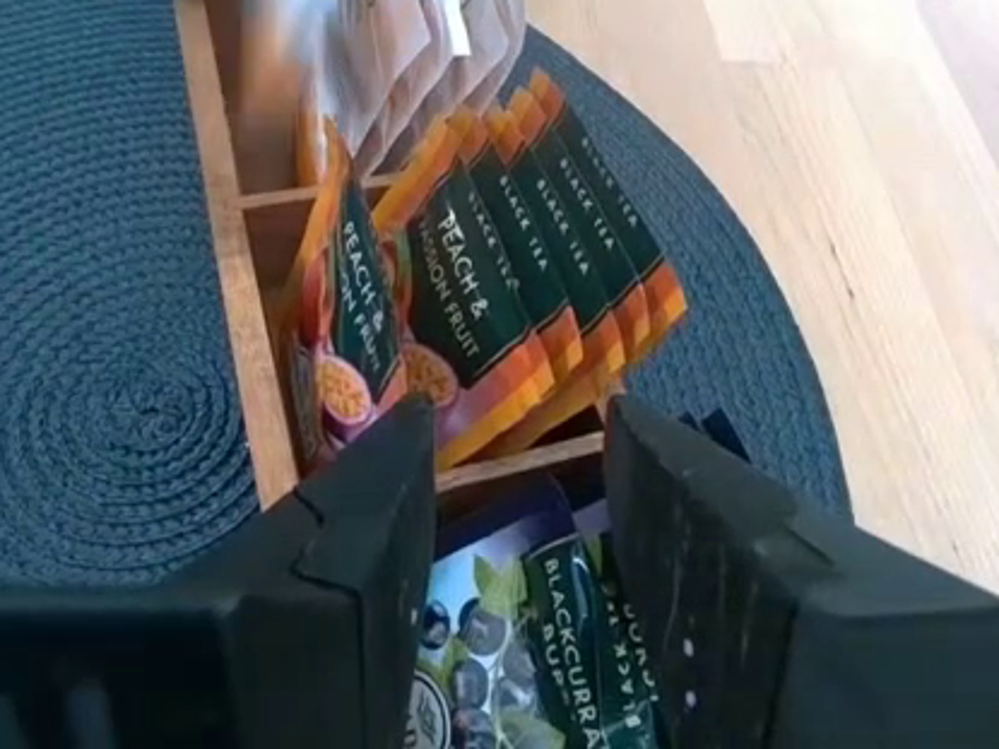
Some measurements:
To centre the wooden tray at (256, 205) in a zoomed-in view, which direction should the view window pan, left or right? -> Left.
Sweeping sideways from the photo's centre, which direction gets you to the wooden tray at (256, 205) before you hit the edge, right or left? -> Left.
